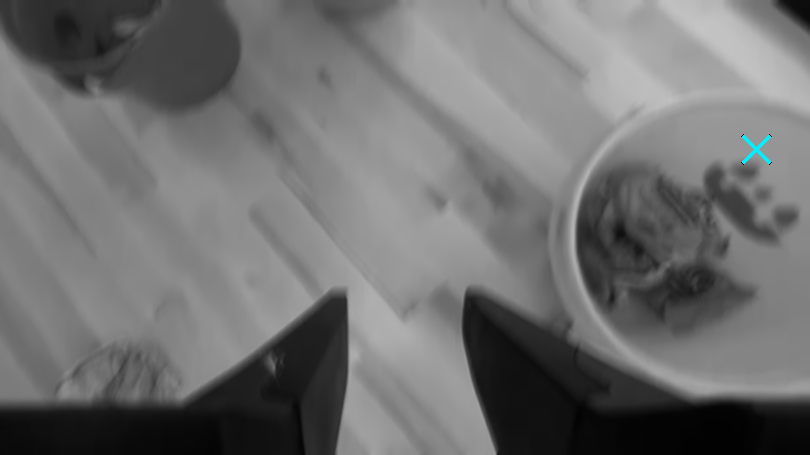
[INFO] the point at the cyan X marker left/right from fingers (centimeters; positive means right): +19.6
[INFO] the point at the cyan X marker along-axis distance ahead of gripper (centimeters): 14.2
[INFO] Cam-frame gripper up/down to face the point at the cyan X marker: up
